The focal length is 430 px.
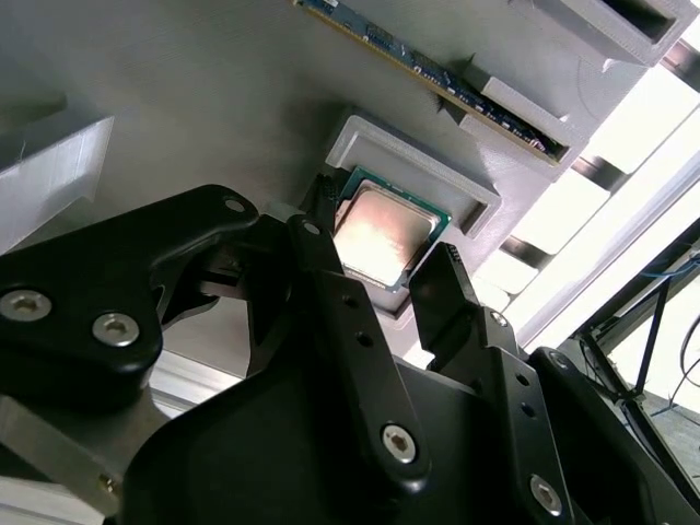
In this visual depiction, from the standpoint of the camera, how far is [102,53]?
0.131 metres

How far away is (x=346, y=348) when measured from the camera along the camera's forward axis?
0.251ft

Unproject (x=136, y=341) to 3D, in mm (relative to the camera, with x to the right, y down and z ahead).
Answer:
(-32, 12, 65)

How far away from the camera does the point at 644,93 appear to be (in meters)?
0.141

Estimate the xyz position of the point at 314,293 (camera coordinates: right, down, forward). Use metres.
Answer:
(-0.007, 0.007, 0.090)

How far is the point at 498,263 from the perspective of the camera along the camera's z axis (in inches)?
6.97

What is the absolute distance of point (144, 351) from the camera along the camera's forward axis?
0.211 ft

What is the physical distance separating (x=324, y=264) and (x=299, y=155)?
0.189 feet

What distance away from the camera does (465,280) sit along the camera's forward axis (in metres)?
0.137

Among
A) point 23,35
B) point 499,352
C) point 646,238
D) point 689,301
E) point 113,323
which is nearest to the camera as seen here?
point 113,323

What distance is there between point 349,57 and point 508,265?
103 mm

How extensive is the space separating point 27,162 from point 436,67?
0.114m

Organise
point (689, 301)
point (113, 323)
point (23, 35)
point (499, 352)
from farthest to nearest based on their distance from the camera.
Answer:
point (689, 301)
point (23, 35)
point (499, 352)
point (113, 323)

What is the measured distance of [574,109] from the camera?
0.452 feet

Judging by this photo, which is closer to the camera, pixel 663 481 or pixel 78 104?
pixel 663 481

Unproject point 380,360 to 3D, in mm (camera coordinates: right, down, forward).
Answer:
(6, 18, 78)

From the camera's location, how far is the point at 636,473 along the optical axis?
3.26 inches

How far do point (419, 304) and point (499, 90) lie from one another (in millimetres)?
72

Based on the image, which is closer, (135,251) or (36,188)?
(135,251)

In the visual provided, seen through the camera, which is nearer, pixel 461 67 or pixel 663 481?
pixel 663 481

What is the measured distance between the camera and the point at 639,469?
3.31 inches

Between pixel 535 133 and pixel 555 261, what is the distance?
0.240 feet

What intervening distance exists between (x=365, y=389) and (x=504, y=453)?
0.027 m
